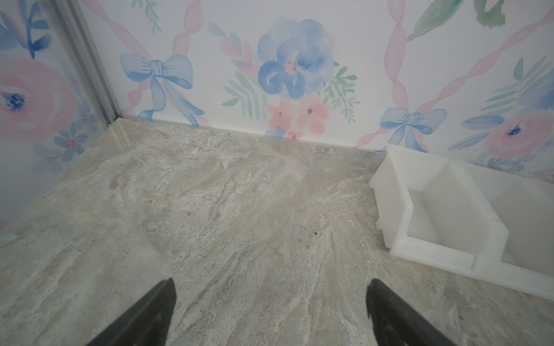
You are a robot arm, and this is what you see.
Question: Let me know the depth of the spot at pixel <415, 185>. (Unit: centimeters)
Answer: 40.7 cm

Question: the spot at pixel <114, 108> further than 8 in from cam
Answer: yes

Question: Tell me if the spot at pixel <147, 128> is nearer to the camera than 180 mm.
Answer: no

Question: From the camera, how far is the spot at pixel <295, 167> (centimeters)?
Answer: 41.3 cm

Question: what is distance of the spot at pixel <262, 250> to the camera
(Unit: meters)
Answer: 0.282 m

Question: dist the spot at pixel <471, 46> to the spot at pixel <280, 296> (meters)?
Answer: 0.522 m

